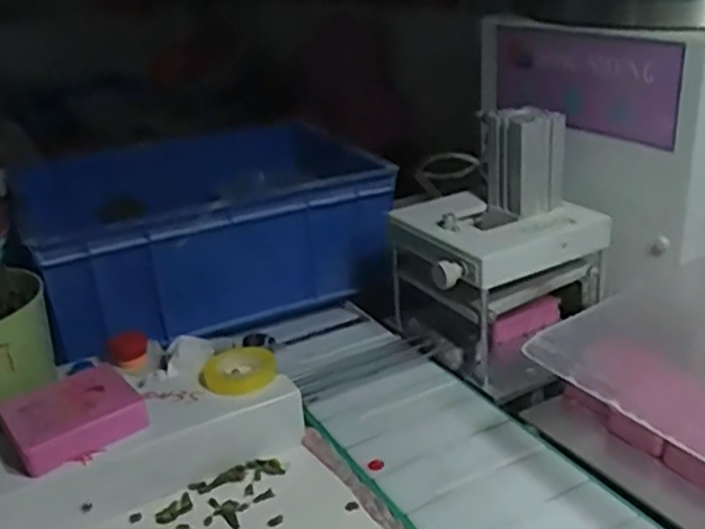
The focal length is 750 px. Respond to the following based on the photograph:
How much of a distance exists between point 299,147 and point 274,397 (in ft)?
1.88

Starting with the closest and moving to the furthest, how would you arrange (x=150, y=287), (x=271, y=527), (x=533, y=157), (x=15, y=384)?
1. (x=271, y=527)
2. (x=15, y=384)
3. (x=533, y=157)
4. (x=150, y=287)

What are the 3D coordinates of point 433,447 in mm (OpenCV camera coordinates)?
(55, 124, 507)

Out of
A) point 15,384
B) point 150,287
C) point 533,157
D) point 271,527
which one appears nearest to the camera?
point 271,527

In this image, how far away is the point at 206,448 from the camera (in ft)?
1.62

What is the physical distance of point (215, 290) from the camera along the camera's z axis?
712mm

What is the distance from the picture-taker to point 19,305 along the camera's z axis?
509mm

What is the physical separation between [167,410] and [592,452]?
308 mm

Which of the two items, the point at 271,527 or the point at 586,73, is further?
the point at 586,73

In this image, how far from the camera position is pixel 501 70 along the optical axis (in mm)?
705

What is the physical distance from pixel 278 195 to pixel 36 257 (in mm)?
205

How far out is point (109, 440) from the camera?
47.4cm

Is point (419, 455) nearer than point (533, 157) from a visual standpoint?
Yes

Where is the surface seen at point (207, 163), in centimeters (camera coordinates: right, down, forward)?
(-16.4, -11.5, 84.7)

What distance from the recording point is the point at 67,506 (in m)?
0.46

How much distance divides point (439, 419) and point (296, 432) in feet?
0.34

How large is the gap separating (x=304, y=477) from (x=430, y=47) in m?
1.16

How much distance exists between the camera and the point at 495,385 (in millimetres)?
578

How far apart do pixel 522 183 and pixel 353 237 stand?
7.74 inches

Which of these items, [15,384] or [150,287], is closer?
[15,384]

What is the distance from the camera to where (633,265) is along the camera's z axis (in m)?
0.60

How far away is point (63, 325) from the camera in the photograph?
2.246 feet

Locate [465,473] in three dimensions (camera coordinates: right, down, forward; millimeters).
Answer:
(73, 135, 482)
